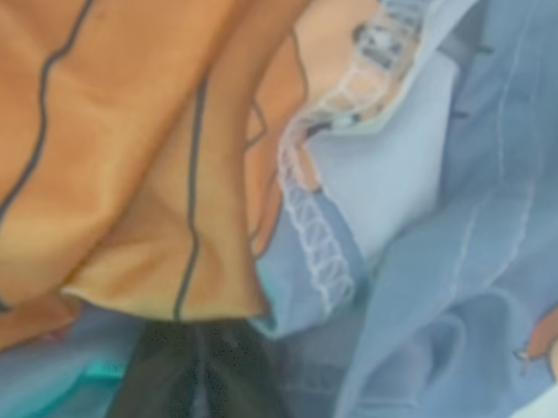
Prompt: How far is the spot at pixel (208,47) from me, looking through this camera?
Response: Roughly 70 mm from the viewpoint.

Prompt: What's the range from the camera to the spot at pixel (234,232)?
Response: Approximately 74 mm.

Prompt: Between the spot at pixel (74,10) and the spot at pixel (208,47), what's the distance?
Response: The distance is about 22 mm.

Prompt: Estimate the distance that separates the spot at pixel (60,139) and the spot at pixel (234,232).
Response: Approximately 30 mm.

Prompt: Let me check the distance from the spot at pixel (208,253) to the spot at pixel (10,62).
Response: Estimated: 42 mm.

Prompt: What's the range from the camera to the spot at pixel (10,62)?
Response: 66 mm, roughly.

